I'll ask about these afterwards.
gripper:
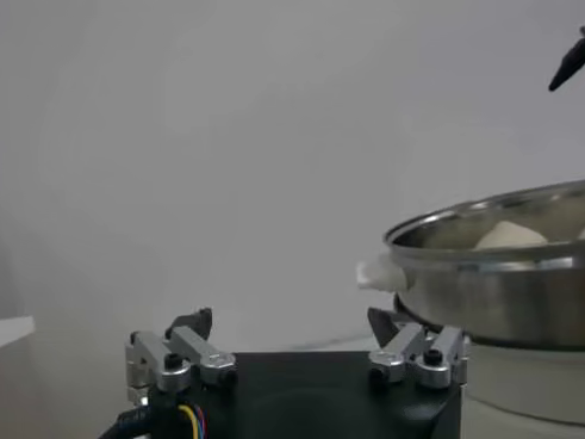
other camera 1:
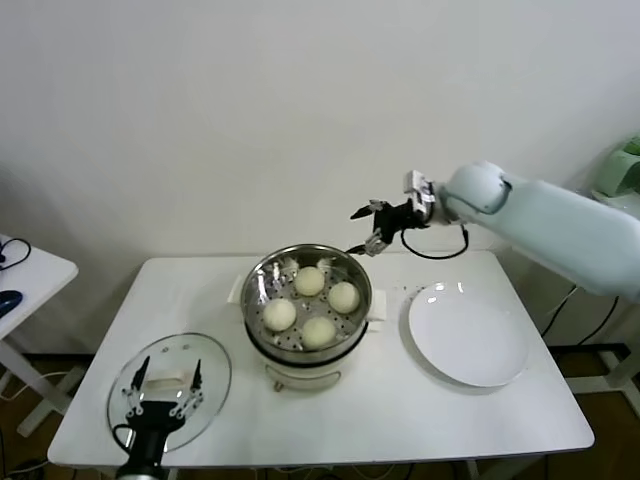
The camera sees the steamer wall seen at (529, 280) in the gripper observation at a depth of 26 centimeters.
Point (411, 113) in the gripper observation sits 69 centimeters from the camera.
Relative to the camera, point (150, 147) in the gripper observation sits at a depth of 68 centimeters.
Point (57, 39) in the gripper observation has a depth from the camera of 65 centimeters.
